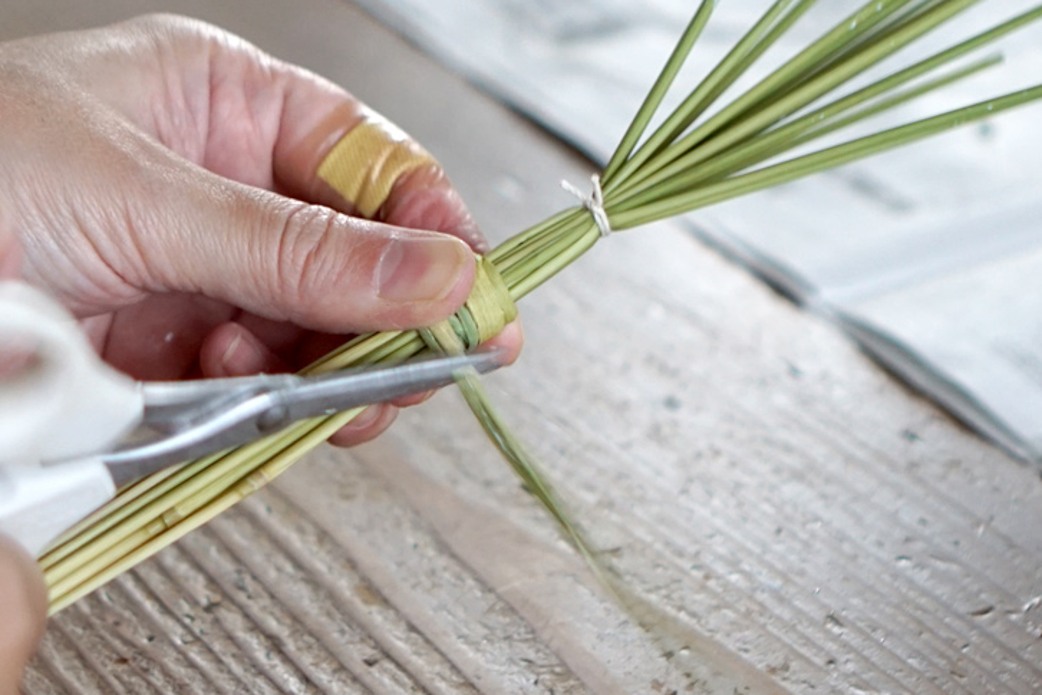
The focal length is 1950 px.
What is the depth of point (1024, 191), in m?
0.575
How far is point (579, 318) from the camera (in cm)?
52.3
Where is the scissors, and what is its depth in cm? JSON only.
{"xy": [36, 407], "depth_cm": 34.1}
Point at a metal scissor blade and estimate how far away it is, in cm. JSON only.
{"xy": [267, 408], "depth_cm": 38.8}
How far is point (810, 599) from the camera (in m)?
0.442
